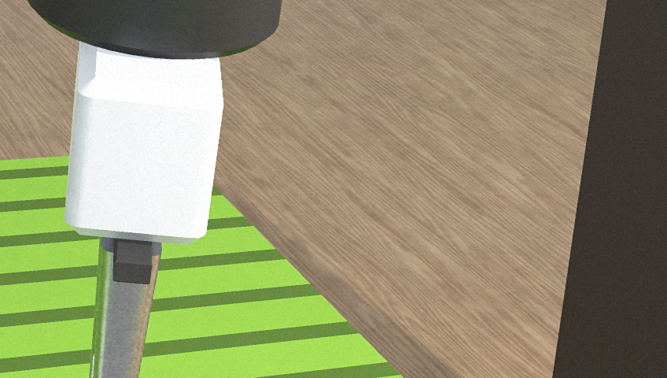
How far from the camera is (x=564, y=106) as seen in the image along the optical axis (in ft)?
12.970

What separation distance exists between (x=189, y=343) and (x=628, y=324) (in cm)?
83.9

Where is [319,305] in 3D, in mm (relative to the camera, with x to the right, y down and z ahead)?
(-8, 69, 1199)

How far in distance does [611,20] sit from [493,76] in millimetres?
2212

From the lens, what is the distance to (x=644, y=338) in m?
1.869

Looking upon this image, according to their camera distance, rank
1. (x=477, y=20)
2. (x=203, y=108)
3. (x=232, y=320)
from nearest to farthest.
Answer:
1. (x=203, y=108)
2. (x=232, y=320)
3. (x=477, y=20)

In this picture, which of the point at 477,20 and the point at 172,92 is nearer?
the point at 172,92

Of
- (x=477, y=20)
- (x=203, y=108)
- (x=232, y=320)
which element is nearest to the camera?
(x=203, y=108)

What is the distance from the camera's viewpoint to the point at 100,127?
47.7cm

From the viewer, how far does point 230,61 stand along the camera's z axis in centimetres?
403.0

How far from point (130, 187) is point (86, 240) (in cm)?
78.2

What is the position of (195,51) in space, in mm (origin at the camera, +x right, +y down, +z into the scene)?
(-34, -33, 491)

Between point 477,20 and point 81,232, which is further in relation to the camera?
point 477,20

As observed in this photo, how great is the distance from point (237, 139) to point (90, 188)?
312.6 centimetres

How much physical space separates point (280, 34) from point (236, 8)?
3.752 m

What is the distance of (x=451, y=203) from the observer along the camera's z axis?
3.409m

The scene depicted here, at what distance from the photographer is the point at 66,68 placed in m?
3.895

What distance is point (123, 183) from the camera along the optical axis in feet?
1.587

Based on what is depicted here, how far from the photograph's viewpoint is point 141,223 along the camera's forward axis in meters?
0.489

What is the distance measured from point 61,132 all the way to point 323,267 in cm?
68.3

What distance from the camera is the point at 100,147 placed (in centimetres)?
47.9

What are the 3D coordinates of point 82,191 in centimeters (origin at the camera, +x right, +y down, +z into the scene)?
(-6.0, 0.1, 48.4)

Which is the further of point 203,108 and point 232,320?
point 232,320
